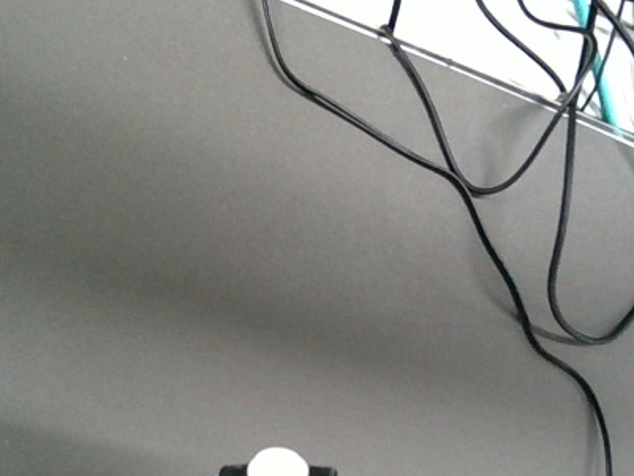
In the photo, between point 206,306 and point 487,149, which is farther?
point 487,149

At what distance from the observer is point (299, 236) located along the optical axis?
0.344 m

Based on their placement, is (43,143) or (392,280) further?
(392,280)

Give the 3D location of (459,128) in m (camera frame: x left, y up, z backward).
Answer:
(-0.089, 0.068, -0.392)

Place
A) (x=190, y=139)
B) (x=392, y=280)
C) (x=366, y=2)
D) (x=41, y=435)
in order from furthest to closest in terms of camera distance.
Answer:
(x=366, y=2) > (x=392, y=280) > (x=190, y=139) > (x=41, y=435)

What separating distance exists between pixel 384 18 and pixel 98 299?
24.4cm

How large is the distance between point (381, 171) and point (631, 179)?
189mm

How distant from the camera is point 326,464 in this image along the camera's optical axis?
0.324 m

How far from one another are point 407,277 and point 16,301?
211 mm

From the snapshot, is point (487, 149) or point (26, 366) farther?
point (487, 149)

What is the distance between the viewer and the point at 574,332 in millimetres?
372

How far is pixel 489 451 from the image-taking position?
356 mm

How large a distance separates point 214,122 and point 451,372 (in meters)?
0.197

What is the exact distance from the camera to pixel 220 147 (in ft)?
1.115

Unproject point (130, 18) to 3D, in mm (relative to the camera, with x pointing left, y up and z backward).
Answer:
(100, 118, -338)

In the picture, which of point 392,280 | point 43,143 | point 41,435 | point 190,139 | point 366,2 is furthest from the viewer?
point 366,2

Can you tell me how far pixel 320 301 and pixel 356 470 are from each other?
9.6 centimetres

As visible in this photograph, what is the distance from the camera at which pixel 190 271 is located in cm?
32.1

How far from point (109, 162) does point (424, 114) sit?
189 mm

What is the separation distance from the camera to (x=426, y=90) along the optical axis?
388 millimetres

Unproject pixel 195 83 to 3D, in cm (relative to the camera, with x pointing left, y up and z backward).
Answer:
(6.7, 8.4, -34.2)

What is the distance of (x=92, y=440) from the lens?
0.952 feet

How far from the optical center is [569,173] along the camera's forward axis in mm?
410
